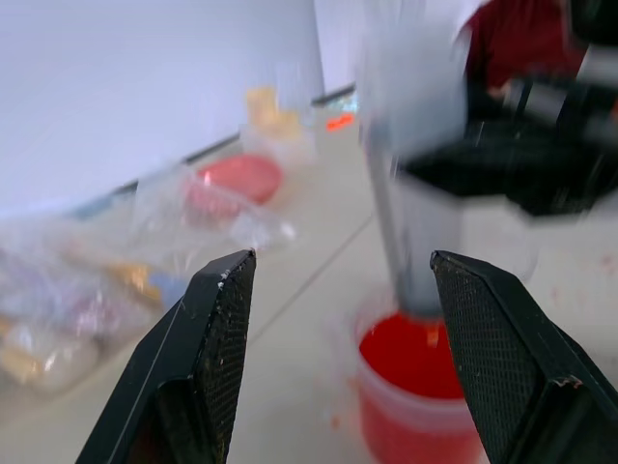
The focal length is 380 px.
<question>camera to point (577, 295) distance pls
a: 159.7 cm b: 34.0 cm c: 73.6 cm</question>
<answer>b</answer>
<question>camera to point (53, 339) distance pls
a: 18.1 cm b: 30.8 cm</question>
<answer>b</answer>
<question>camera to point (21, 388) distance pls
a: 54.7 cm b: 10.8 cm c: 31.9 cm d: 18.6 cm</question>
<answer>c</answer>
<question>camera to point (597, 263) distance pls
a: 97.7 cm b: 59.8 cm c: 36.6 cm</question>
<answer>c</answer>
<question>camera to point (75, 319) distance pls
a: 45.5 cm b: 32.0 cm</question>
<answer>b</answer>
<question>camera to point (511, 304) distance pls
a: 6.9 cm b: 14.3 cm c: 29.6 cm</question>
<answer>a</answer>
